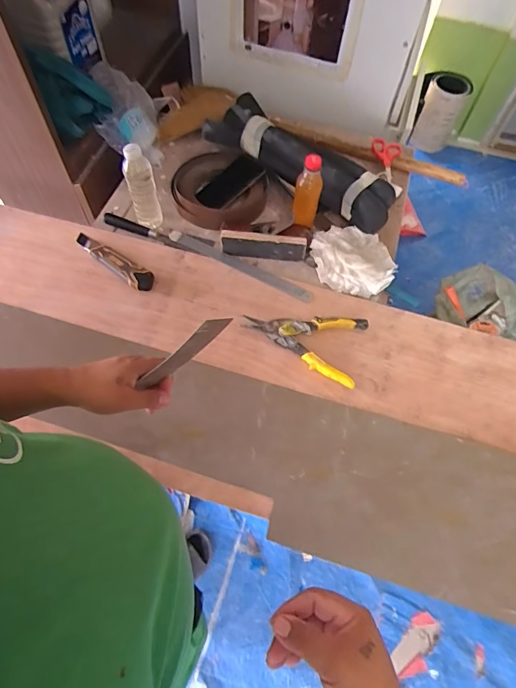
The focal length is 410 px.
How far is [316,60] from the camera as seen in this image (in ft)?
3.384

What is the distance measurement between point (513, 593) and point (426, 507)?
0.163m

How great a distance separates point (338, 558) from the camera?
2.049 feet

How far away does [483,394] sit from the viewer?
0.761 metres

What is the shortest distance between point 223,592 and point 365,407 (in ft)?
2.887

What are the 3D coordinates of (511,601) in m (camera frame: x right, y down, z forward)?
(0.372, 0.379, 0.607)

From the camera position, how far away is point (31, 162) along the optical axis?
91.2 centimetres

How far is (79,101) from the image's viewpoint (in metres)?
0.934

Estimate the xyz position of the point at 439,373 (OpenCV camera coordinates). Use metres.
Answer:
(0.341, 0.055, 0.773)

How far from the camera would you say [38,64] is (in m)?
0.845

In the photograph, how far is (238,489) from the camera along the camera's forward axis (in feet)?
2.162

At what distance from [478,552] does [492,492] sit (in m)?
0.096

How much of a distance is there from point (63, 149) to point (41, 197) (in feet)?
0.487

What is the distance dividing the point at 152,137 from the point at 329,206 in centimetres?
47.9

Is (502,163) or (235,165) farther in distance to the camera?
(502,163)

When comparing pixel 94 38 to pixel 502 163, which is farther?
pixel 502 163

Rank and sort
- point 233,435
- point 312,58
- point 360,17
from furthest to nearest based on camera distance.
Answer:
point 312,58
point 360,17
point 233,435

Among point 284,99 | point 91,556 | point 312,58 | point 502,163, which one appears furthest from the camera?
point 502,163

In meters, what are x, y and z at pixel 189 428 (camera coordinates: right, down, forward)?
(-0.115, 0.143, 0.695)

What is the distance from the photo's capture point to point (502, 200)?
2.069 metres

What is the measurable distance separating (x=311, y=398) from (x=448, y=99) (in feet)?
6.472

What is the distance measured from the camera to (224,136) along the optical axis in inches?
38.44
